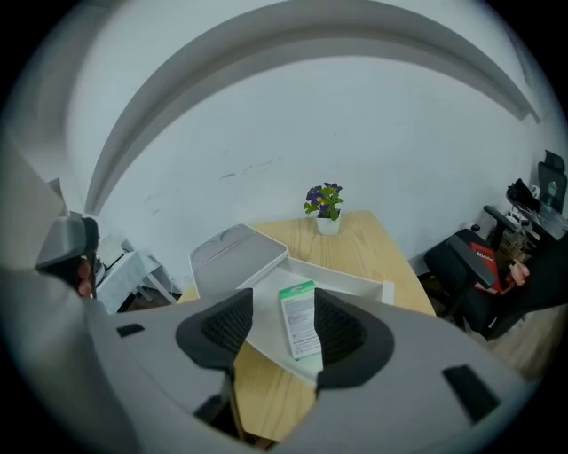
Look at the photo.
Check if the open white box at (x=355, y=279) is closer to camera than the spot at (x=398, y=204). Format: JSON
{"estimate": true}
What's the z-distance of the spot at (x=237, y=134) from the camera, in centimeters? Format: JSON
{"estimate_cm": 43.7}
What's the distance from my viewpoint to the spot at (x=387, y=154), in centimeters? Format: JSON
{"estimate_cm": 40.5}
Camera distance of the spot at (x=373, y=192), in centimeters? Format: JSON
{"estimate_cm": 48.5}
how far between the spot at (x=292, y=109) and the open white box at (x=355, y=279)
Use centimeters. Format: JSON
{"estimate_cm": 53.3}
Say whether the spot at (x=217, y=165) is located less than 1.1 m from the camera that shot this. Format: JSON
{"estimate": true}
